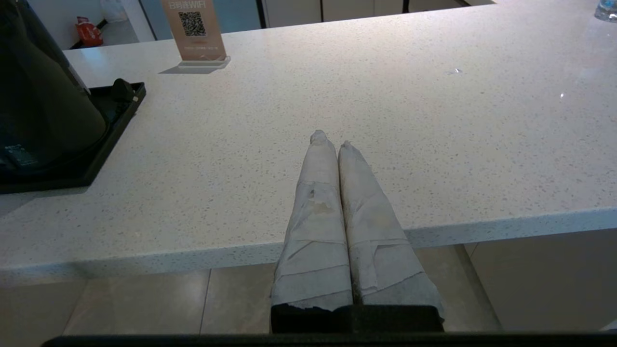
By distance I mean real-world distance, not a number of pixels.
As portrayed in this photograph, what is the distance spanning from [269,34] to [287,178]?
0.461 m

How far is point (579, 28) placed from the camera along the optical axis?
583 millimetres

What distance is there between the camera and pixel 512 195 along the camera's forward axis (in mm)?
320

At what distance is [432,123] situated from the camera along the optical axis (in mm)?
412

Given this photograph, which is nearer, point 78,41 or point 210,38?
point 210,38

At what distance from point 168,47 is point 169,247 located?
1.802 ft

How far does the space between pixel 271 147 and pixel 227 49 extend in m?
0.357

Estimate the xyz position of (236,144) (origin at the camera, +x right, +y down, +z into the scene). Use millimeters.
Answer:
(-100, -39, 413)

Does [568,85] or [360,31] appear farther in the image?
[360,31]

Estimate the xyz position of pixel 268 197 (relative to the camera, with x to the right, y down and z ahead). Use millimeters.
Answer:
(-47, 26, 341)

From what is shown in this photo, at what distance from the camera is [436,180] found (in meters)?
0.341

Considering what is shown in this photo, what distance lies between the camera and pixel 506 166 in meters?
0.349

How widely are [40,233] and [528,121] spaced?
1.966 feet

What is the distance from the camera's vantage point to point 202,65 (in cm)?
60.5

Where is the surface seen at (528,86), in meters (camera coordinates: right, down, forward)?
(0.323, -0.131, 0.458)

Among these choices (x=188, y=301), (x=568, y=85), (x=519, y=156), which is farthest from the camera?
(x=188, y=301)

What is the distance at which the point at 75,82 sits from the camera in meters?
0.392

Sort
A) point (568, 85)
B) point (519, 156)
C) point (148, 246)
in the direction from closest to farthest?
point (148, 246)
point (519, 156)
point (568, 85)

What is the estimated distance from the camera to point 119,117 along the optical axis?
46.4cm

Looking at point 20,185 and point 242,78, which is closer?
point 20,185

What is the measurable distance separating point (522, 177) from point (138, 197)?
17.10 inches

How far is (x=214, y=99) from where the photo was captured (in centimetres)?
50.4

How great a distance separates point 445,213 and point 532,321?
765 millimetres
